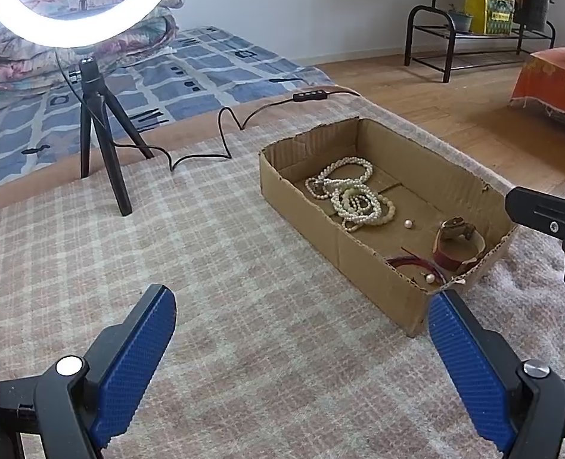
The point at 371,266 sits 11.8in from the camera.
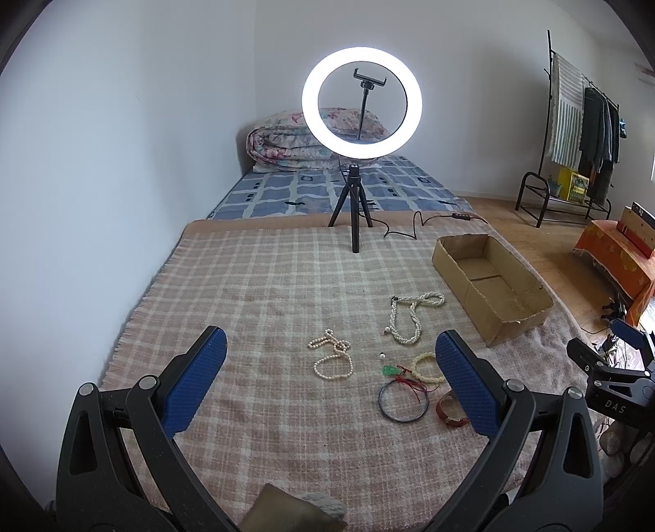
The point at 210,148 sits 32.5in from the camera.
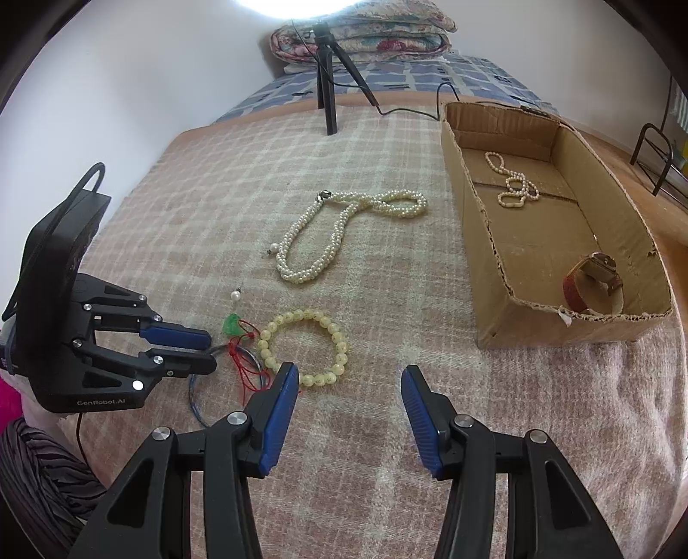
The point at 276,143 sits 14.2in from the camera.
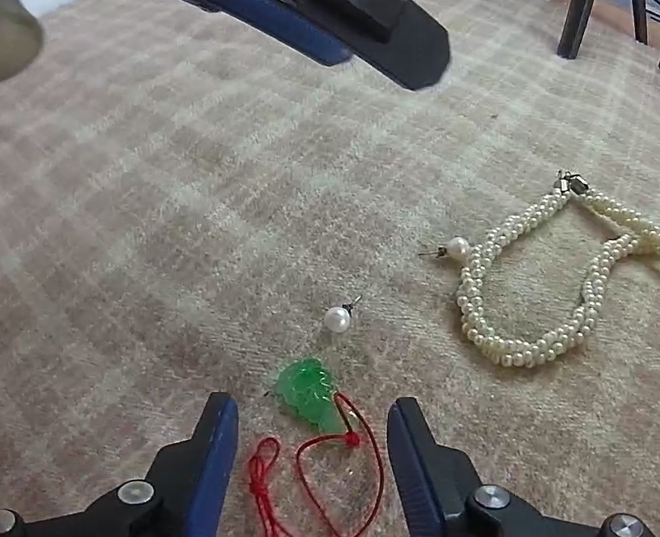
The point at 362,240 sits 7.1in from the camera.
